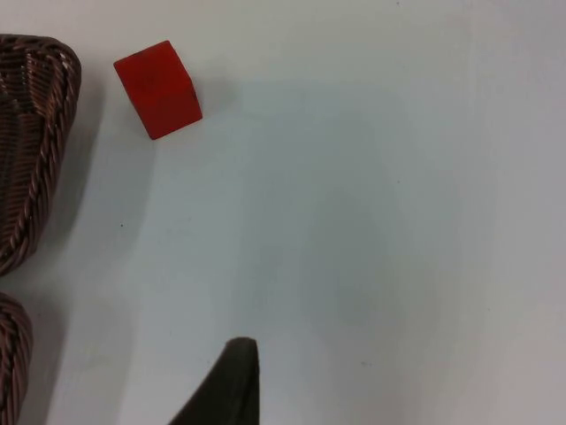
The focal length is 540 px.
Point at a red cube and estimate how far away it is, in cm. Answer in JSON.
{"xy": [159, 89], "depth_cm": 42.2}
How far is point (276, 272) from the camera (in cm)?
41.4
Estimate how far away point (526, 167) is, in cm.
44.6
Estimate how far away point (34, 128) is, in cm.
44.9
